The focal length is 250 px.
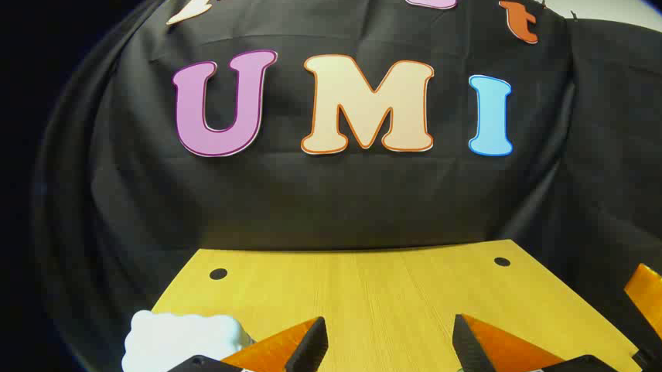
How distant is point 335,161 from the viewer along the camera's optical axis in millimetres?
673

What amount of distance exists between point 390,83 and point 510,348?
0.658 metres

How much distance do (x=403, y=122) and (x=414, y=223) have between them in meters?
0.356

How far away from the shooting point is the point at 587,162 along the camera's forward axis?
1.608 ft

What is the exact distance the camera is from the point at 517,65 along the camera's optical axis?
0.542 metres

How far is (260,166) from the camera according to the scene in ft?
2.228

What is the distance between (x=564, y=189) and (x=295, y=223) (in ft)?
3.113

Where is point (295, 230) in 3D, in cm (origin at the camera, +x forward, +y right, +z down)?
(75.3, -11.5, 15.0)

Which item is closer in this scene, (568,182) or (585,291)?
(585,291)

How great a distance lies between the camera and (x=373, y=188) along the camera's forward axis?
2.296ft

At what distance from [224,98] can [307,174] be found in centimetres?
35.3

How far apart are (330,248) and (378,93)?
1.781 feet

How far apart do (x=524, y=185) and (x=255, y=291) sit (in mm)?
940

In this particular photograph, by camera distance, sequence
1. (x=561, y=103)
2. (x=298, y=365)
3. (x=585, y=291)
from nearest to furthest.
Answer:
1. (x=298, y=365)
2. (x=585, y=291)
3. (x=561, y=103)

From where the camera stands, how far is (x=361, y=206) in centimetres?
71.9

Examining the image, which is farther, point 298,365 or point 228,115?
point 228,115

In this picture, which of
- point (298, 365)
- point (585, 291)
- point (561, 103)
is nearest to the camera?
point (298, 365)

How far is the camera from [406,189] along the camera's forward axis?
696 millimetres

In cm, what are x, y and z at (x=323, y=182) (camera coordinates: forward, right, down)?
(69.6, -2.1, -1.3)

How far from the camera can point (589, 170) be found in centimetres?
47.8

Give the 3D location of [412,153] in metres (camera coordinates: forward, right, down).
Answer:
(0.659, 0.223, -0.107)

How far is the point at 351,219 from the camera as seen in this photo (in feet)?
2.410
